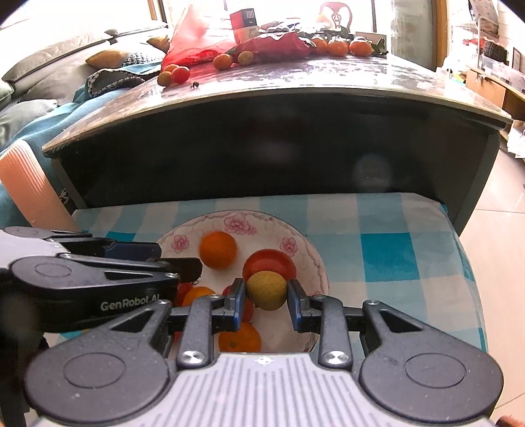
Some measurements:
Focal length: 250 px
### How far away does the orange at (218,249) sit from the point where this was shot? Tell me briefly.
That's 8.7 inches.

### How far away does the box at (244,24) sit from the point where this was shot? Tell me briefly.
That's 16.3 inches.

### How far away does the red tomato at (269,260) sit from the point where this was shot? Tell me briefly.
That's 7.3 inches.

### How far away does the yellow fruit at (265,290) sit from the point where this was shot? Tell me briefly.
That's 5.4 inches.

### How far away does the plate at (314,259) sit from the point where this was shot? Tell me briefly.
That's 7.7 inches.

### How far away does the red bag at (196,43) sit from the point where this was shot? Tell me briefly.
That's 19.7 inches.

### what is distance of the desk at (328,76) to the camera
Tell me briefly.
Its depth is about 8.1 inches.

